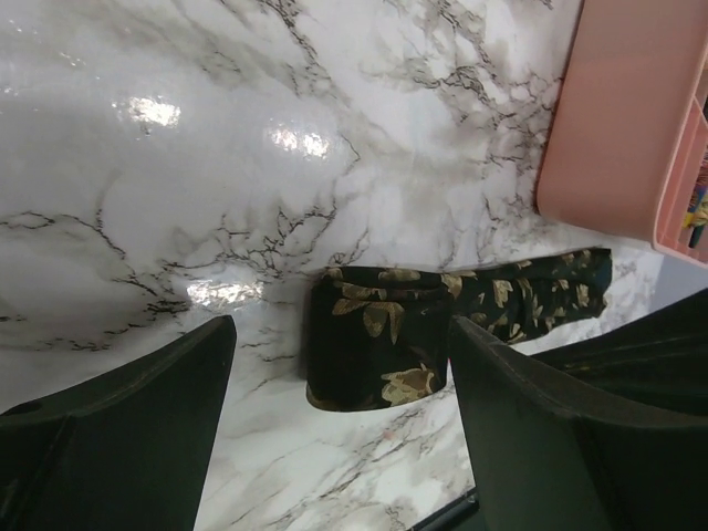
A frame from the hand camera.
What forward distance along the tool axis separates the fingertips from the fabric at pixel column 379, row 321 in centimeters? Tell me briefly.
The fabric is 1.6 cm ahead.
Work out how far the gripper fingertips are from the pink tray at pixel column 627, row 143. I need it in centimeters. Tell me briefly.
Looks like 23.6 cm.
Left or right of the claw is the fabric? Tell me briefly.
Right, I think.
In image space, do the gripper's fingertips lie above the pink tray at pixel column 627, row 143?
No.
